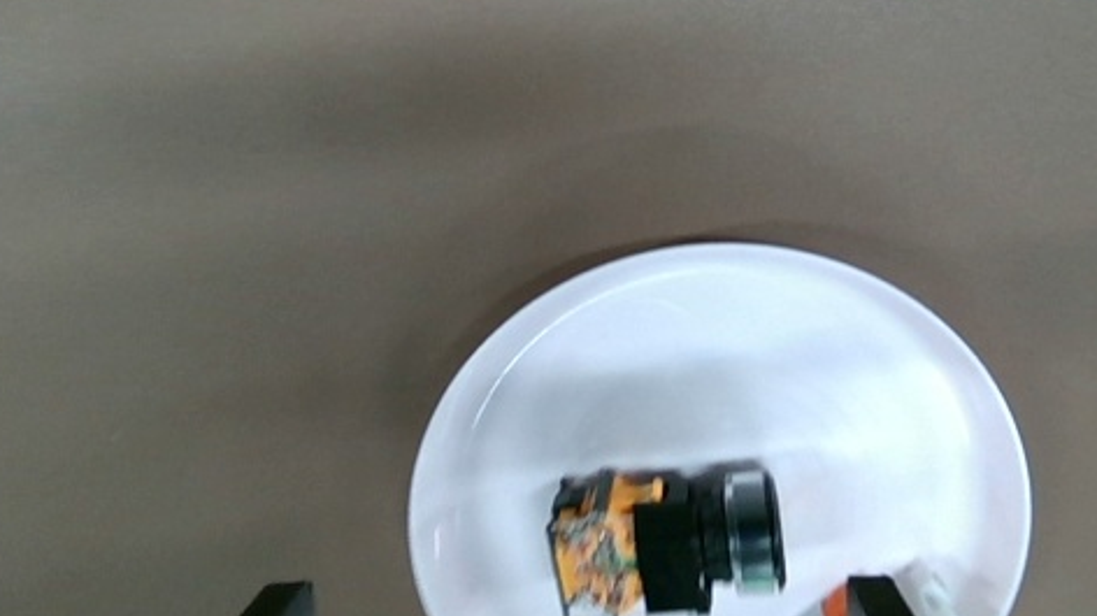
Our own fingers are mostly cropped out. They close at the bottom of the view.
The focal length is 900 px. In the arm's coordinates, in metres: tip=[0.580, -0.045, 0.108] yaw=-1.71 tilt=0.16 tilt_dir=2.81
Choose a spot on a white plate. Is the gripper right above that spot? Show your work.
White plate: at (677, 356)
Spot straight below the gripper: (610, 366)
Offset right in the image ≈ 0.020 m
Offset up in the image ≈ 0.003 m
Image right, in the arm's axes = (cos(yaw), sin(yaw)) = (cos(-1.71), sin(-1.71)) = (-0.139, -0.990)
Image up, in the arm's axes = (-sin(yaw), cos(yaw)) = (0.990, -0.139)
Move = offset right * image right + offset up * image up = 0.020 * (-0.139, -0.990) + 0.003 * (0.990, -0.139) = (0.000, -0.020) m
New position = tip + move = (0.580, -0.045) + (0.000, -0.020) = (0.580, -0.065) m
Length of the move = sqrt(0.000^2 + (-0.020)^2) = 0.02000 m
Lined up (within 0.02 m)? 0.02000 >= 0.02, so no
